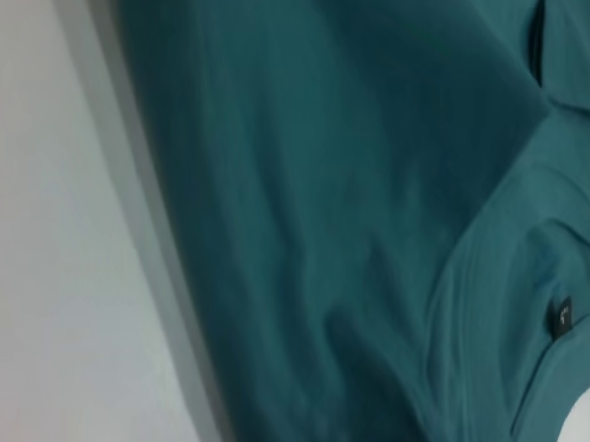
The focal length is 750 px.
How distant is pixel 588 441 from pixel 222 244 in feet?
0.734

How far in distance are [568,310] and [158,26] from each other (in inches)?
9.01

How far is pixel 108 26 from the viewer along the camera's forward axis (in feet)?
0.575

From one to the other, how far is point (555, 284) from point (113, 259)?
0.728ft

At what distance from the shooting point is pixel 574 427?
0.320m

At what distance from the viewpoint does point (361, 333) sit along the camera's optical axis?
0.691 feet

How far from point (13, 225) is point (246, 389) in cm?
6.8

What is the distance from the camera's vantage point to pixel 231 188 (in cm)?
18.5

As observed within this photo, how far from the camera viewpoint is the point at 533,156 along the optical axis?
0.332 meters

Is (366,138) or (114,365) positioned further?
(366,138)

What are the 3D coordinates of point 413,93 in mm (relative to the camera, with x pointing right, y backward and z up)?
(36, -233, 39)

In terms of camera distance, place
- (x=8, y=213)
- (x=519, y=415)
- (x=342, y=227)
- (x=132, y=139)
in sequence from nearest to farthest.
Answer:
1. (x=8, y=213)
2. (x=132, y=139)
3. (x=342, y=227)
4. (x=519, y=415)

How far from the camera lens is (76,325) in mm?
155

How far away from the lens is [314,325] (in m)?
0.200

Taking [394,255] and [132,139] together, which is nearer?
[132,139]

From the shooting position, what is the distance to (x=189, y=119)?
7.01 inches

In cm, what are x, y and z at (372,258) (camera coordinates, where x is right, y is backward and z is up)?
(2.3, -22.1, -1.1)

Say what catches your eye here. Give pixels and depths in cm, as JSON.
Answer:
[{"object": "shirt", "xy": [372, 204], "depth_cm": 22.5}, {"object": "label", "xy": [562, 318], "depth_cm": 32.2}]
